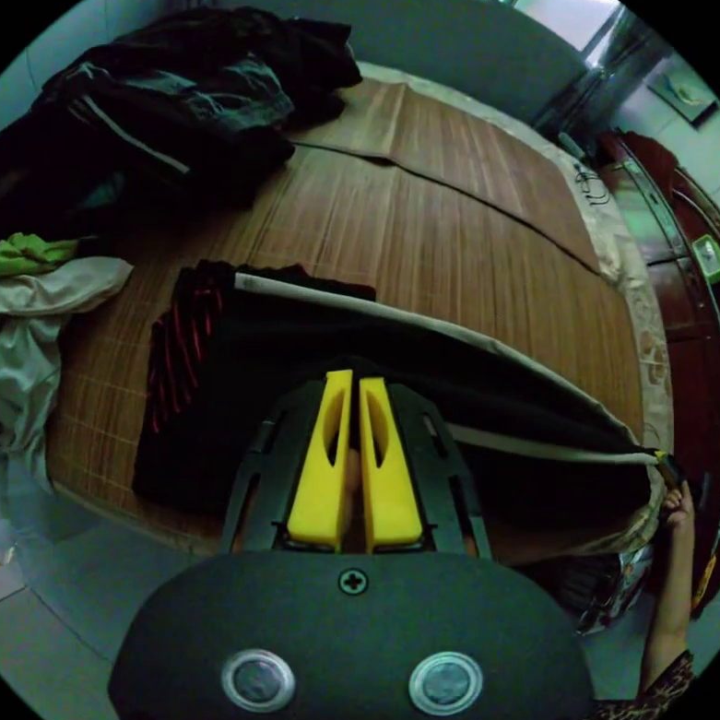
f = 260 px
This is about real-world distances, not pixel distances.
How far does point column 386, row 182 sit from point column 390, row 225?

around 0.159m

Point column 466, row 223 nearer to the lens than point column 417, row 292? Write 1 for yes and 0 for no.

0

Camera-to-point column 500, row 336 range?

around 0.534m

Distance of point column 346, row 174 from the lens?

around 0.564m

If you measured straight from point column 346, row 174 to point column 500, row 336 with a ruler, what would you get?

around 0.535m

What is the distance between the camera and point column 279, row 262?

around 0.467m

